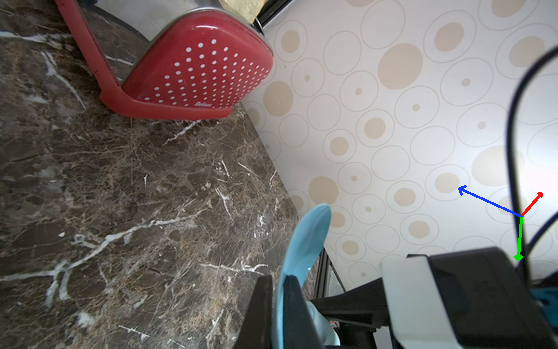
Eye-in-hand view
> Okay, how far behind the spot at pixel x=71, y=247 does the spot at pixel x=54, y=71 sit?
42 mm
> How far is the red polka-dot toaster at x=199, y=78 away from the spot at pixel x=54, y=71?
163 mm
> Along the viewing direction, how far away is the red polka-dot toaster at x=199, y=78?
288 mm
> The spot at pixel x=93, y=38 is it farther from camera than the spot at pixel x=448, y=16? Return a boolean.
False
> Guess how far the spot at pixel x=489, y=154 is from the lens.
526 mm
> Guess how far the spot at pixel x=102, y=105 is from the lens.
263 mm
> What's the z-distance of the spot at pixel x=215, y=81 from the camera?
315 mm
